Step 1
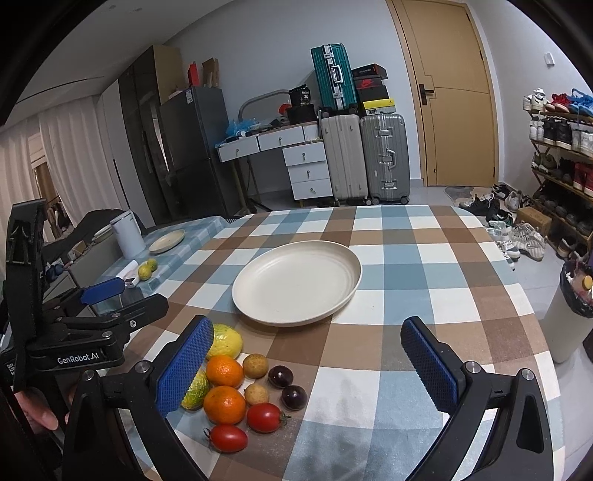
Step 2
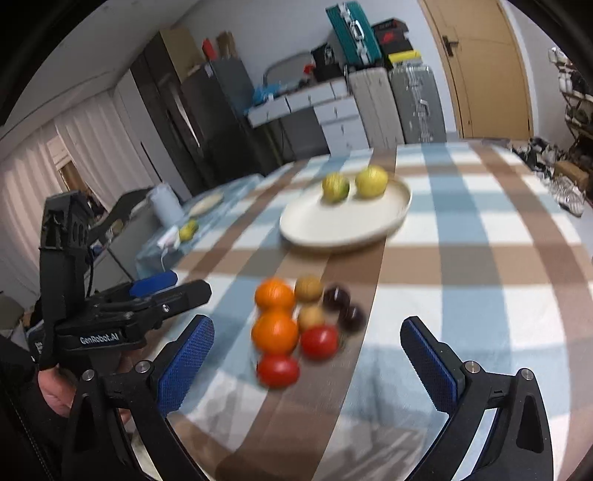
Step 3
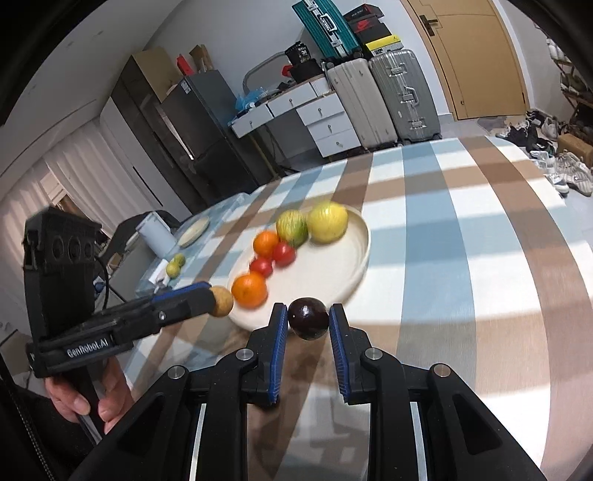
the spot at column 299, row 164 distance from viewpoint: 8 feet
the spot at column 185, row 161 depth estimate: 8 feet
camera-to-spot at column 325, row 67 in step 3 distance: 4 feet
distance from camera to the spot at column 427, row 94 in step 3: 4 feet
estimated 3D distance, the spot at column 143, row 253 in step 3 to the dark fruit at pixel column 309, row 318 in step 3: 5 feet
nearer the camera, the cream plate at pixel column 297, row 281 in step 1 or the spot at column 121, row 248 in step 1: The cream plate at pixel column 297, row 281 in step 1
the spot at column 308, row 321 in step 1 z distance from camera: 1 foot
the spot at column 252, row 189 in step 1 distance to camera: 9 feet
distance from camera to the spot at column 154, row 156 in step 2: 9 feet
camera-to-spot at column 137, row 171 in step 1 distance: 8 feet
